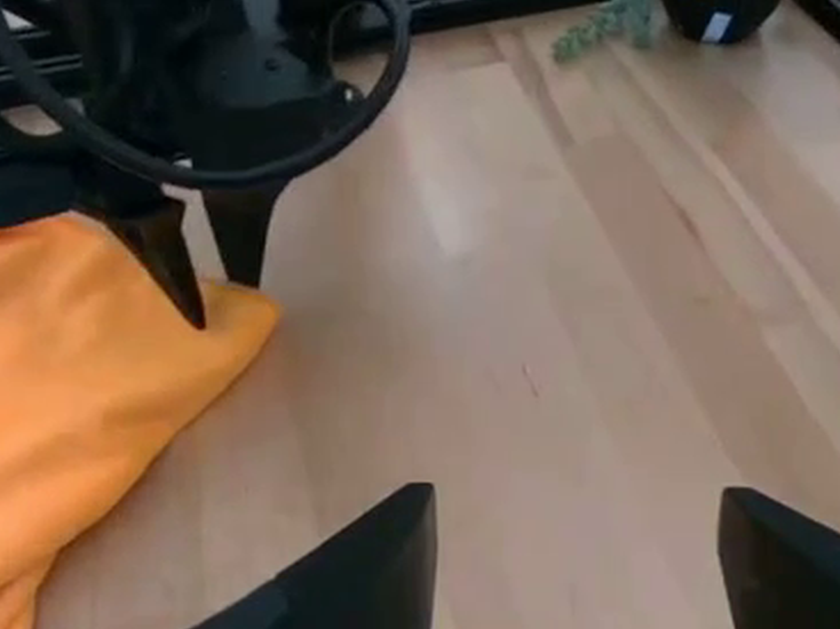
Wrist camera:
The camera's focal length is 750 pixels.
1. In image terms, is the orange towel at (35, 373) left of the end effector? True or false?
true
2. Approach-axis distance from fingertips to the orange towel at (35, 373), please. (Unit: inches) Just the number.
9.6
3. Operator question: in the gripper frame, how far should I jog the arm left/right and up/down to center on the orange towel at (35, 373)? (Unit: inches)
left: 9.6 and down: 2.2
